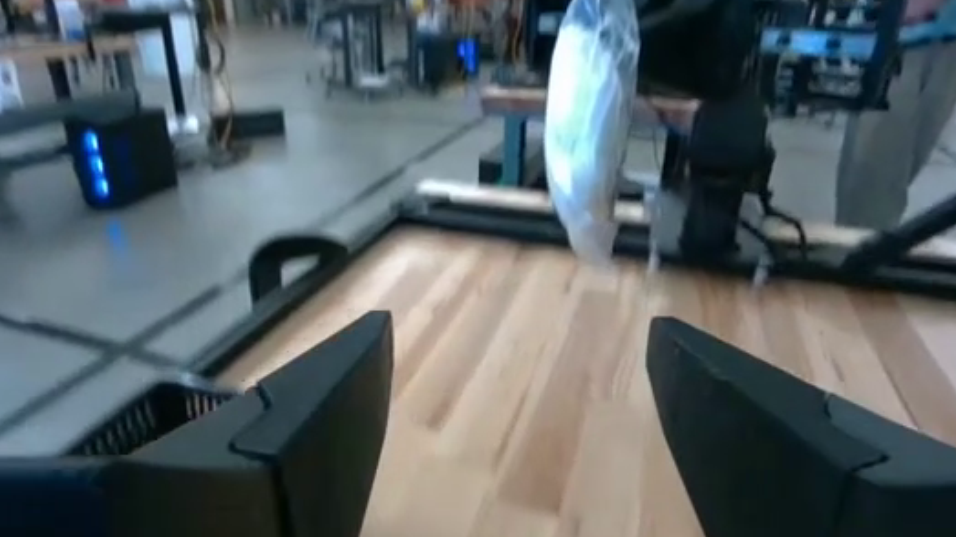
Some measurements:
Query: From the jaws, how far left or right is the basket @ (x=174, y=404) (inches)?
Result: Maybe 7.7 in left.
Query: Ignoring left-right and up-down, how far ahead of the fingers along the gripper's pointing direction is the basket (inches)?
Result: Looks like 8.6 in.
